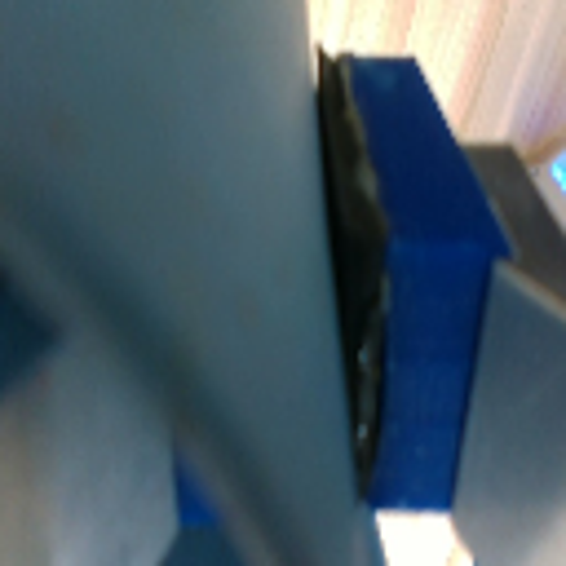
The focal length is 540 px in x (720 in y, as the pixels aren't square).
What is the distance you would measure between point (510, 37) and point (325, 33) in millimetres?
208

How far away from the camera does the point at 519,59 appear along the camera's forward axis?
2.061 ft

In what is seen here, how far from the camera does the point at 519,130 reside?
0.661m

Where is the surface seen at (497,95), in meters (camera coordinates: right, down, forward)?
(0.250, -0.163, 0.644)

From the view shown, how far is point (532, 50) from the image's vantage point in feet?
2.048

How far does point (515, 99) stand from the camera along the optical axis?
64.6 cm

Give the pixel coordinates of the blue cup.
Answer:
(422,289)

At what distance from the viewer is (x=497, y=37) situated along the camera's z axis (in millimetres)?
620

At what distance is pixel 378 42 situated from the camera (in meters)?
0.624

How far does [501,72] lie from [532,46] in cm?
3.8

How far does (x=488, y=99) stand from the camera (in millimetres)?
647

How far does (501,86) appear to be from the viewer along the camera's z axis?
2.101 ft

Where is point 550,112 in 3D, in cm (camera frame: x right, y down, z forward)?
(31.5, -14.9, 65.1)
